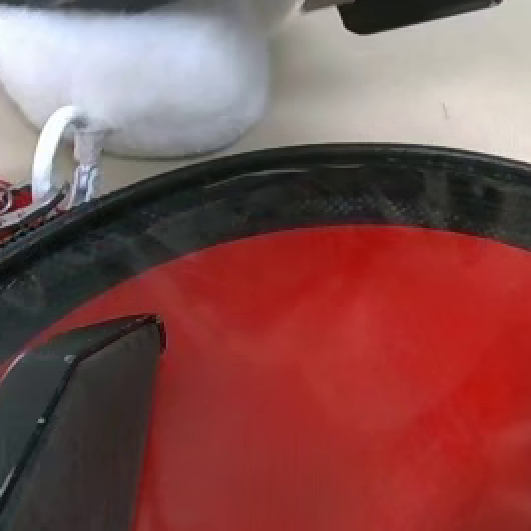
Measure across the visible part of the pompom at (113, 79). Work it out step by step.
True span ≈ 4.9 cm
Edge pixels: (7, 89), (271, 65)
Apparent span = √((271 − 7)² + (89 − 65)²) = 265 px
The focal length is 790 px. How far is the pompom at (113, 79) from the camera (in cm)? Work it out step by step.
Distance from the camera = focal length × true span / apparent span = 790 × 4.9 / 265 = 14.6 cm
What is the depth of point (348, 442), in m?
0.109
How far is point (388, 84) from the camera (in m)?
0.176
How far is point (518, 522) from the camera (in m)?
0.105
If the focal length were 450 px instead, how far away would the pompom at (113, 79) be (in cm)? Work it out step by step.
Distance from the camera = focal length × true span / apparent span = 450 × 4.9 / 265 = 8.3 cm
